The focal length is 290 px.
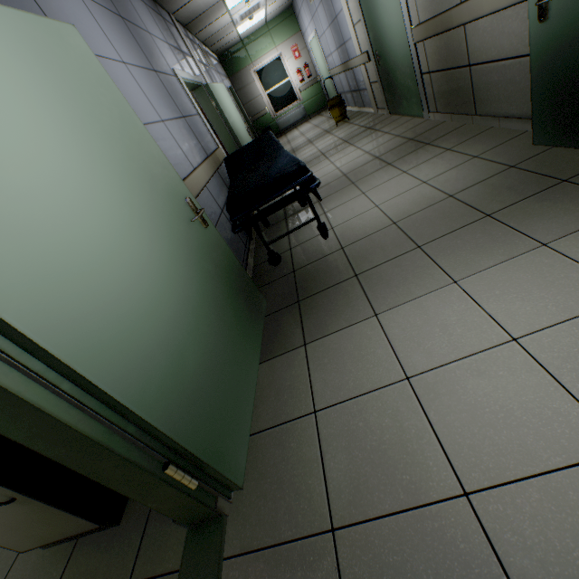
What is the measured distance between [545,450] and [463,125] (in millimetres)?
3810

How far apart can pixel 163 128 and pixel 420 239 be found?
2.46 meters

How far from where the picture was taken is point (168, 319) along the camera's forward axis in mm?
1324

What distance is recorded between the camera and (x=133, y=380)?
41.1 inches

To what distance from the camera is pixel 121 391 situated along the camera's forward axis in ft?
3.24

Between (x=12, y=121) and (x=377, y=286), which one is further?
(x=377, y=286)

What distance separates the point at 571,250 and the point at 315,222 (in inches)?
91.4

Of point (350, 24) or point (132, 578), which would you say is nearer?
point (132, 578)

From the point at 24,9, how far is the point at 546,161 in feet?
11.4

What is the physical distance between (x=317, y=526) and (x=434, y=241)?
6.14ft

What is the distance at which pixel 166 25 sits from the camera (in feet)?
15.3

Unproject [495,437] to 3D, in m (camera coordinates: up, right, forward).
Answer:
(-0.55, 0.77, 1.08)

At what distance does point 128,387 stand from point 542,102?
127 inches

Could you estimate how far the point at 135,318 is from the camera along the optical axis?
1.15 m

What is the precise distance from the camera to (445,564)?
90 centimetres

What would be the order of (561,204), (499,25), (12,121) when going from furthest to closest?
(499,25), (561,204), (12,121)

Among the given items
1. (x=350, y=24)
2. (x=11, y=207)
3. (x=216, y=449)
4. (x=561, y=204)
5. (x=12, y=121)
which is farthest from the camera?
(x=350, y=24)

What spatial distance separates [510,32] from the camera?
7.98ft

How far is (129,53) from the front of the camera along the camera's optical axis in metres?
2.70

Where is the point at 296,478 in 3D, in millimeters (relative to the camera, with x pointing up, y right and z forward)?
(-853, 31, 1310)

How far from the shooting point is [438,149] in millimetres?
3334

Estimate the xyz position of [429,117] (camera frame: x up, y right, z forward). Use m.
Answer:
(2.56, 2.08, 4.30)

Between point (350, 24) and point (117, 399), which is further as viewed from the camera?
point (350, 24)
